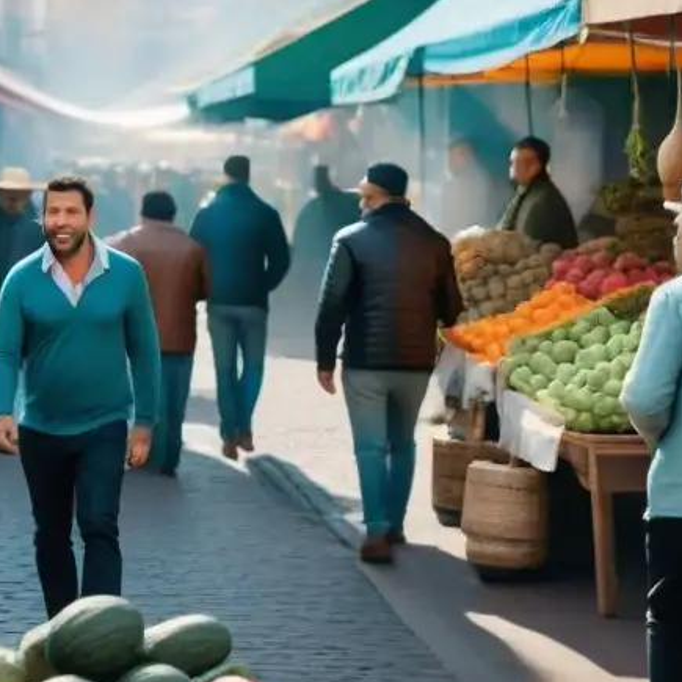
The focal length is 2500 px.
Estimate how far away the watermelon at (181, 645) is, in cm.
596.1
